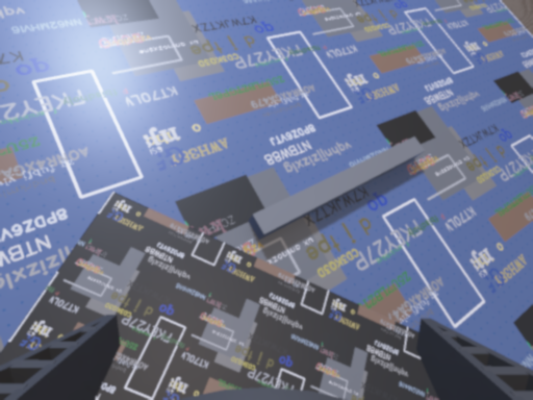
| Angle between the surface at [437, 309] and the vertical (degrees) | 90° |
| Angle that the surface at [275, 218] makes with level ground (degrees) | 0° |
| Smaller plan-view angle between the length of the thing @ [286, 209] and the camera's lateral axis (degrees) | 31° |
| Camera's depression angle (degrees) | 62° |
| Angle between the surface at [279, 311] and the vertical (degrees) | 90° |
